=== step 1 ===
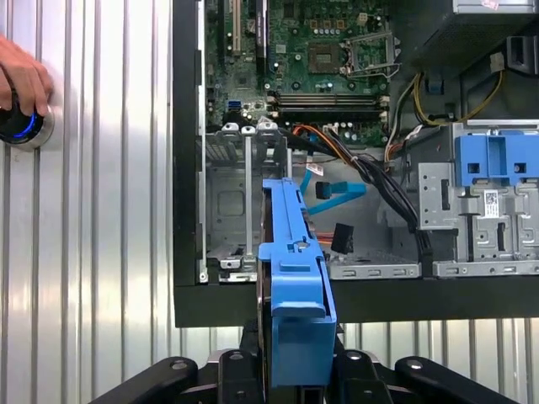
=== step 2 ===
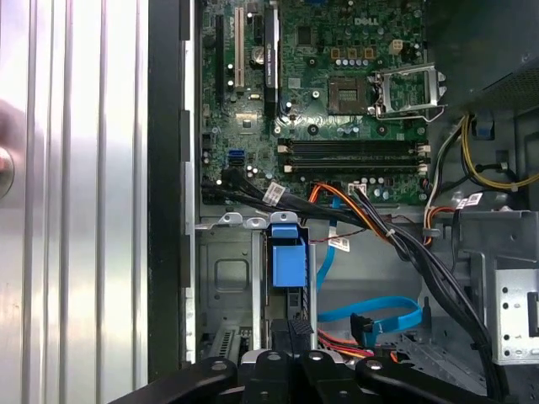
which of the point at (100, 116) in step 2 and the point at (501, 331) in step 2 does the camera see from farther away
The point at (100, 116) in step 2.
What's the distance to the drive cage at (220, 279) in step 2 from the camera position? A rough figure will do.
0.37 m.
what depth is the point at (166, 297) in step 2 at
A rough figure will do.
0.19 m.
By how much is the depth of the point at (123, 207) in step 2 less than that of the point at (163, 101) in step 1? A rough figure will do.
0.09 m.
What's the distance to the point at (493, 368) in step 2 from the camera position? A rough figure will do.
0.23 m.
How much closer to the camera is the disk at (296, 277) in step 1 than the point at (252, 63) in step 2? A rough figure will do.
0.24 m.
